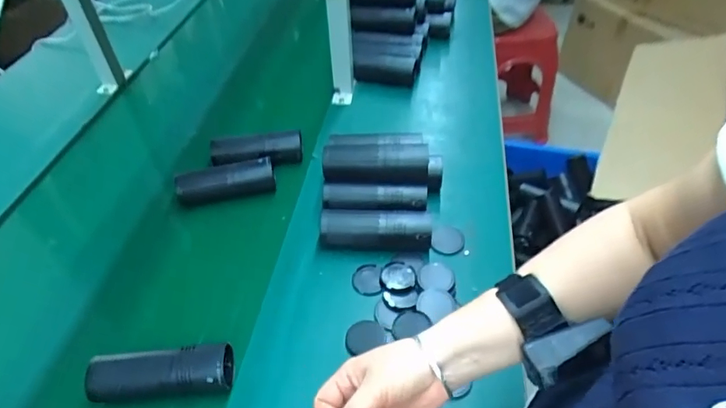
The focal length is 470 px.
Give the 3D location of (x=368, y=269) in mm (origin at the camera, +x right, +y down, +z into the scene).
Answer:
(7, 95, 681)

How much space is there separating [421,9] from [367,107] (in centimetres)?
38.6

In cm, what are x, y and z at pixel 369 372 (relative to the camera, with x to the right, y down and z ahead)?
(0.5, 13.6, 37.8)

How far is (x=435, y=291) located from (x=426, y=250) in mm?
71

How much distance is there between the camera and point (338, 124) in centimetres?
102.6

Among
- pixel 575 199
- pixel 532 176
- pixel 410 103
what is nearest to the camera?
pixel 410 103

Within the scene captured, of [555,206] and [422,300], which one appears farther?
[555,206]

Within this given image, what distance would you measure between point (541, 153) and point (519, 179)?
135 millimetres

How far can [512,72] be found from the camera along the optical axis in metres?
2.245

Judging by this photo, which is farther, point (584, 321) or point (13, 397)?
point (13, 397)

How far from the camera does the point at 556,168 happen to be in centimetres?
151.2

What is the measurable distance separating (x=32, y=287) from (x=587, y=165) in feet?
7.394

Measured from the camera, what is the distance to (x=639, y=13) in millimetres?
2325

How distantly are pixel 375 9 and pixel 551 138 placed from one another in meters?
1.299

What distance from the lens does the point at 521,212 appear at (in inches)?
51.32

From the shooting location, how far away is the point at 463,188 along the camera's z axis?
797mm

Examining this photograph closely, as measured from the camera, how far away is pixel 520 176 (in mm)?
1489

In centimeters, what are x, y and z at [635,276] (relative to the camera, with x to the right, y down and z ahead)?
(21.0, 5.6, 36.8)

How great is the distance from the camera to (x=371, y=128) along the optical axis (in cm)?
103.9

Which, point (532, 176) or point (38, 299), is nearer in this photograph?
point (532, 176)

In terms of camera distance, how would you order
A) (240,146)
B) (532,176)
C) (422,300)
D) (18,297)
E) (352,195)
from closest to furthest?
1. (422,300)
2. (352,195)
3. (240,146)
4. (532,176)
5. (18,297)

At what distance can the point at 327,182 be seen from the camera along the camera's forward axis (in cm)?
72.9
